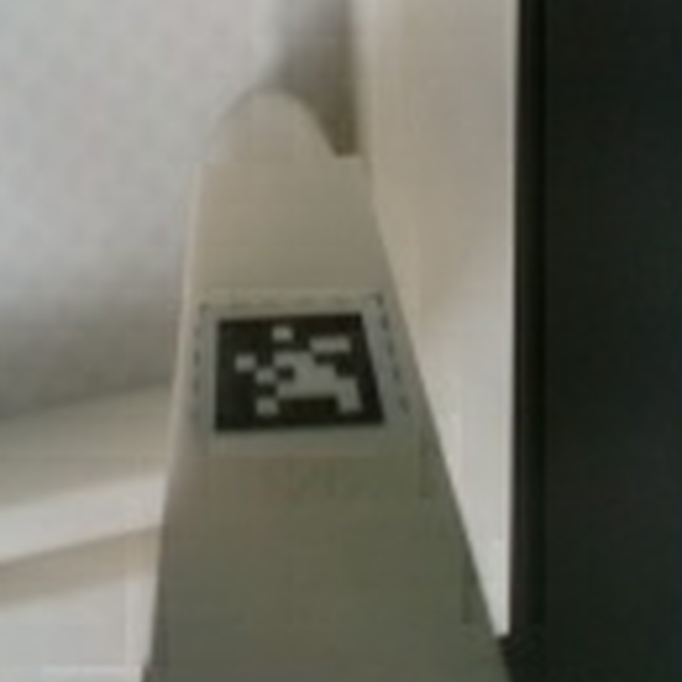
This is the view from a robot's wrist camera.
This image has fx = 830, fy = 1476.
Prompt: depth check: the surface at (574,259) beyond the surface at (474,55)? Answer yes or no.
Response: Yes.

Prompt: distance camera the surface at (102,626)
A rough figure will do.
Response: It's 7 in away.

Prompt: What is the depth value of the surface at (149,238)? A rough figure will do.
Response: I'd say 7 in.

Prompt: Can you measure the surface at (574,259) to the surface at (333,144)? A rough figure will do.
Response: My estimate is 2 in.

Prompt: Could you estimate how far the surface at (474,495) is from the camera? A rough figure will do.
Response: I'd say 7 in.

